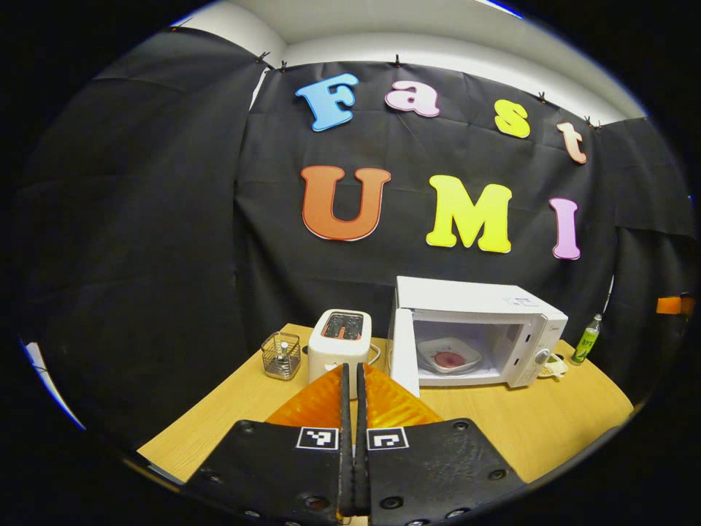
* **depth at point (260,304) (mm):** 852
* **depth at point (300,160) (mm):** 788
* **sensor-to-point (306,249) distance (mm):** 816
* **point (488,136) distance from viewpoint (mm):** 714
* **point (326,279) depth from viewpoint (mm):** 822
* **point (507,120) camera distance (mm):** 671
